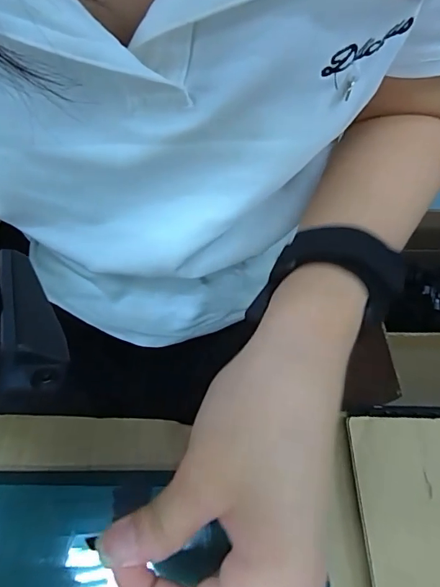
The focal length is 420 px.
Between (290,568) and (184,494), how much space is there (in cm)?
3.7

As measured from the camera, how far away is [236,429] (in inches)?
5.80

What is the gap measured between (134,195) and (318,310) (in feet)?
0.324

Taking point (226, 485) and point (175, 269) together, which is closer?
point (226, 485)

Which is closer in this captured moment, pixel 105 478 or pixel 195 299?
pixel 105 478

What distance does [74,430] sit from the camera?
235mm

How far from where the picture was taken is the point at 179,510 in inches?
5.98

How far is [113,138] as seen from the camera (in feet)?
0.515

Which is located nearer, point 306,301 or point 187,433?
point 306,301

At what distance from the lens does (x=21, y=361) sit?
0.510ft

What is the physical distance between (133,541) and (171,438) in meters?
0.092

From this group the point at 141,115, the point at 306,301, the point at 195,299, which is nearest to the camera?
the point at 141,115

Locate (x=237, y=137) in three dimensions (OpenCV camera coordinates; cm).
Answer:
(0.7, -6.4, 16.6)

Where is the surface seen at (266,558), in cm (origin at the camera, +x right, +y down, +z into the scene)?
(1.2, 7.6, 13.7)

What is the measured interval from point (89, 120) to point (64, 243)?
0.116 m

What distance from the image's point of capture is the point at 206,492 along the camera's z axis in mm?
146

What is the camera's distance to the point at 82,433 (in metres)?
0.236

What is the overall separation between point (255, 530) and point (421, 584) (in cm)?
11.8

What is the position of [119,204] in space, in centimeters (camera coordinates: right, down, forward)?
(-5.1, -4.5, 20.3)

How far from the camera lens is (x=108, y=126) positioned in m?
0.152

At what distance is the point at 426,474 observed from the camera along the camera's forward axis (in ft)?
0.743

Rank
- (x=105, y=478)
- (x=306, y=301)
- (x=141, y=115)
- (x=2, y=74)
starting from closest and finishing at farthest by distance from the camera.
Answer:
(x=2, y=74) < (x=141, y=115) < (x=306, y=301) < (x=105, y=478)
